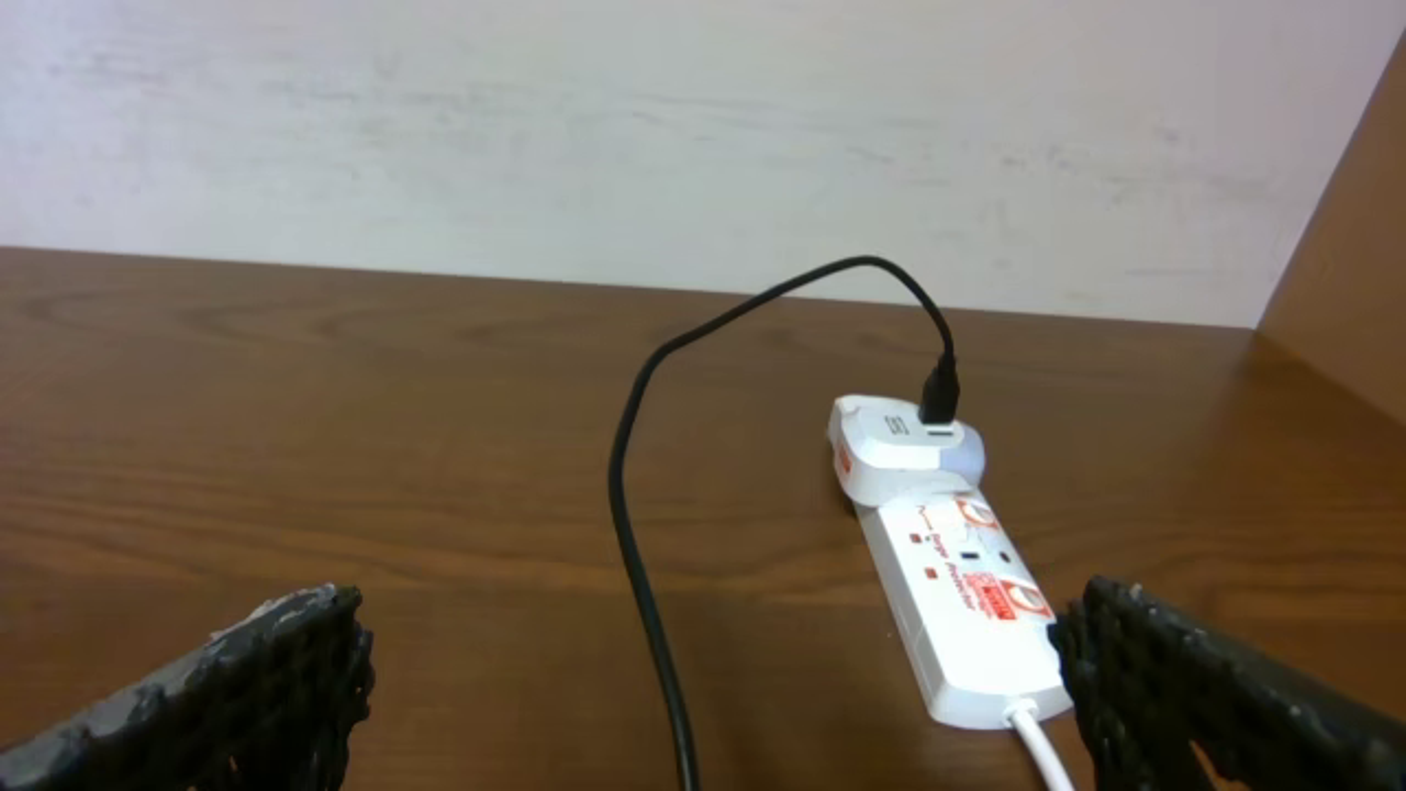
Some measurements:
Can you estimate how long the white adapter @ (974, 614) is? Tell me briefly. 16.3 cm.
